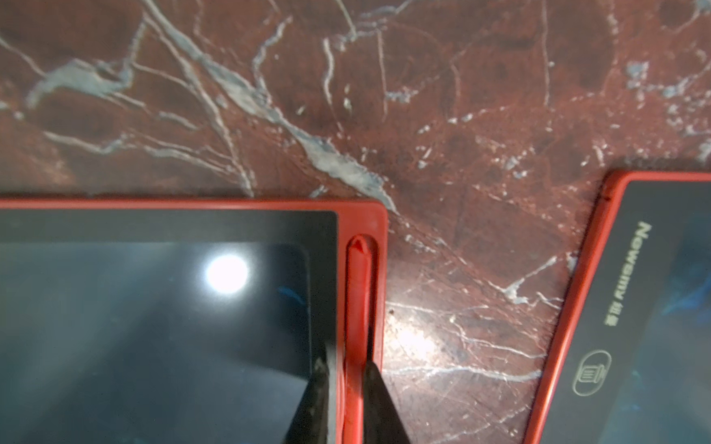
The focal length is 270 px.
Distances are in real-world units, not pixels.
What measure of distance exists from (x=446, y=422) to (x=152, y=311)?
0.119 metres

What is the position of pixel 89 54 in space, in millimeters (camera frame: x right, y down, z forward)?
(-67, -39, 65)

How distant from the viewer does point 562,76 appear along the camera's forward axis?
0.079 metres

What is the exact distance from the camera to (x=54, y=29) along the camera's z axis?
0.063 m

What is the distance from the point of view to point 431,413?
11.4 centimetres

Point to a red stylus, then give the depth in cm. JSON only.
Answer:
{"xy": [357, 313], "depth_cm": 9.0}

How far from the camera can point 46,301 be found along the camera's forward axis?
0.261ft

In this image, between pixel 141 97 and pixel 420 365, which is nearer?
pixel 141 97

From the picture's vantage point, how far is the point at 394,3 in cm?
6.9

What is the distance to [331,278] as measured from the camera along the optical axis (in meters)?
0.086

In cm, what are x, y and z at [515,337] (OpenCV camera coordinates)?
(6.0, 4.1, 10.6)

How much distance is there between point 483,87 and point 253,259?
0.267 ft

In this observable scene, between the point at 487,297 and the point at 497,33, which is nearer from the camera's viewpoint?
the point at 497,33

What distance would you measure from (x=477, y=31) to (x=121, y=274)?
0.121 metres

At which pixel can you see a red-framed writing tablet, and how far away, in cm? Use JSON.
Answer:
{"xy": [123, 334], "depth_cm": 8.6}

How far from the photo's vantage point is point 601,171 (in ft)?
0.291

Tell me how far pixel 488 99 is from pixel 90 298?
13.2 cm

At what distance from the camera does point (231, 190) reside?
7.9 centimetres
